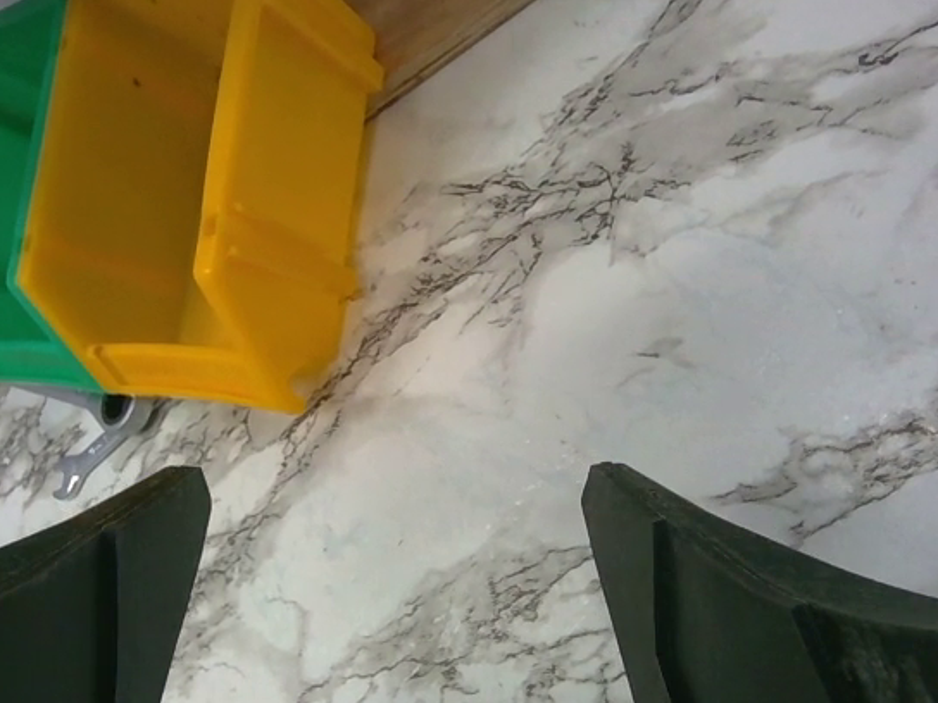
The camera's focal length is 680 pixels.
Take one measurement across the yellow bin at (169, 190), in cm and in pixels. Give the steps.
Real size ≈ 13.3 cm
Edges: (39, 163), (354, 201)
Size in the image = √((354 − 39)² + (201 − 163)²) = 317 px
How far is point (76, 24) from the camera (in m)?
0.286
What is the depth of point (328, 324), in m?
0.281
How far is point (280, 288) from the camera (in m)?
0.246
